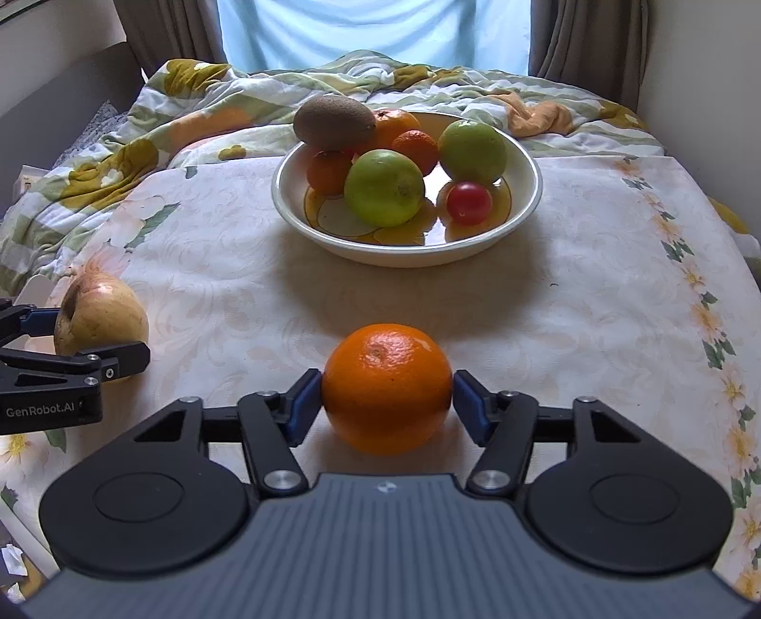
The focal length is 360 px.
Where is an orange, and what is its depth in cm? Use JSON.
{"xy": [386, 379], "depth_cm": 11.4}
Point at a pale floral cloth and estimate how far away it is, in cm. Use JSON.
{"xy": [624, 295], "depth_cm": 19.4}
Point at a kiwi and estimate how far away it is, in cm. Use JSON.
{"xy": [331, 121], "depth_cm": 22.3}
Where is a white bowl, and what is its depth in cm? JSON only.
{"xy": [521, 174], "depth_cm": 24.0}
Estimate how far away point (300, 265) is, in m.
0.228
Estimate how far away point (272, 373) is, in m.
0.179
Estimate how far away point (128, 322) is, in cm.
16.1
